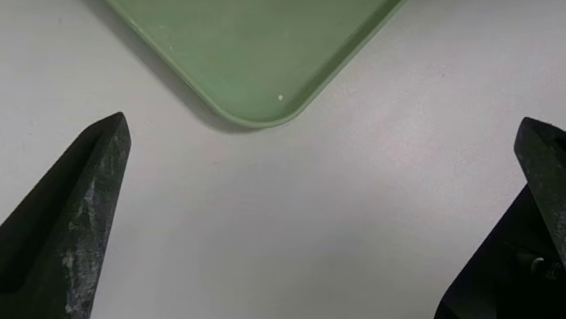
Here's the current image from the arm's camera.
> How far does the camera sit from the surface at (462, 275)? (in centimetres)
It's 42.7 cm away.
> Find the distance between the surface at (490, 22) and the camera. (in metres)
Roughly 0.331 m.
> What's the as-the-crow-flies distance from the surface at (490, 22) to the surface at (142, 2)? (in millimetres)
They're about 216 mm apart.
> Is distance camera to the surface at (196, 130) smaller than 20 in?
yes
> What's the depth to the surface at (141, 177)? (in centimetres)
Close to 26.6 cm.
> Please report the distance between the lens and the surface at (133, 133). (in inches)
It's roughly 10.5 in from the lens.
